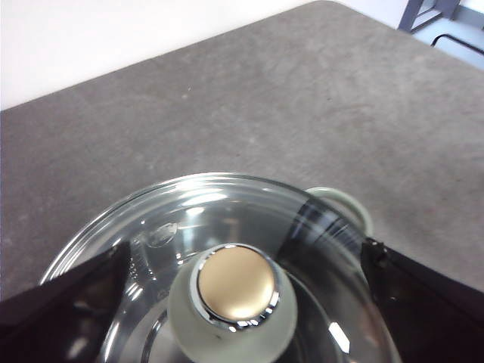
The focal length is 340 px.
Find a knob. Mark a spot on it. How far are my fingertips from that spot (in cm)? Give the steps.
Where the fingertips would meet: at (247, 251), depth ≈ 13.3 cm
Knob: at (235, 283), depth ≈ 17.6 cm
Forward = object depth − fingertip depth = 17.6 − 13.3 = 4.3 cm
Right of the fingertips ≈ -0.6 cm
Down from the fingertips ≈ 2.5 cm
Total distance = √(forward² + right² + down²) = √(4.3² + (-0.6)² + 2.5²) = 5.0 cm
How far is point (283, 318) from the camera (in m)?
0.188
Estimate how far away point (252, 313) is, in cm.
16.7
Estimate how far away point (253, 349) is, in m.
0.179
